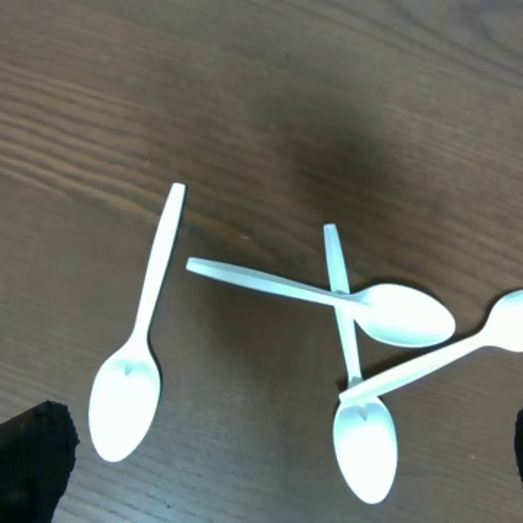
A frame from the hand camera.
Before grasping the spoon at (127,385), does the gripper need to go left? Yes.
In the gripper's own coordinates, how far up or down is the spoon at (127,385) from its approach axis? Down by 10.7 cm.
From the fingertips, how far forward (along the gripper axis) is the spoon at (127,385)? 13.6 cm.
